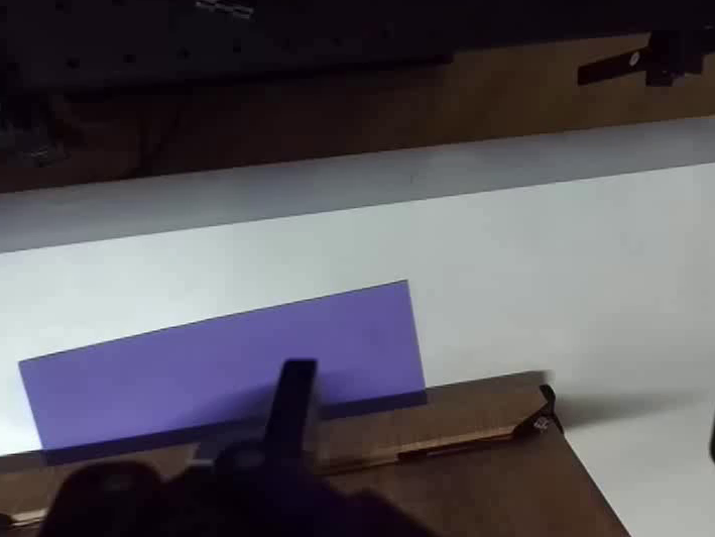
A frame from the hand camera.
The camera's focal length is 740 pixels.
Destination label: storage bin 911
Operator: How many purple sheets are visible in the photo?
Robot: There is one purple sheet.
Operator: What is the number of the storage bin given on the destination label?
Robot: 911
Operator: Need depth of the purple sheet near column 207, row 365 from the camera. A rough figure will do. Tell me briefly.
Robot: Roughly 488 mm from the viewpoint.
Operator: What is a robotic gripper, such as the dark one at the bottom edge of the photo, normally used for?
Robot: Grasping and moving objects
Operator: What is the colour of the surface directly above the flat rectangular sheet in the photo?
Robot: White
